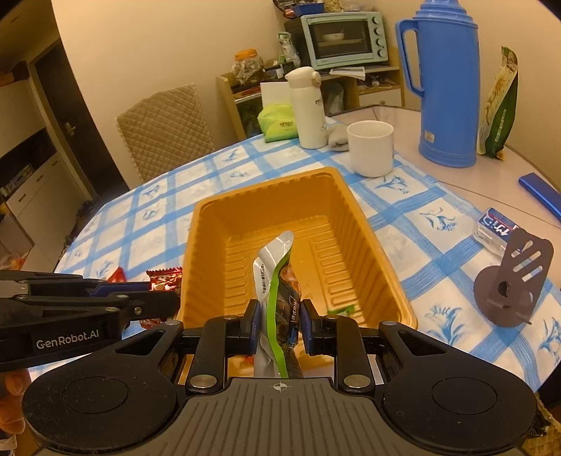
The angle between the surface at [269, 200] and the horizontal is 74°.
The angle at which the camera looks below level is 40°.
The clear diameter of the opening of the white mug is 7 cm.
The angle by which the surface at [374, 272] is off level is 74°.
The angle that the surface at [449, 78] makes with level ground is 89°.
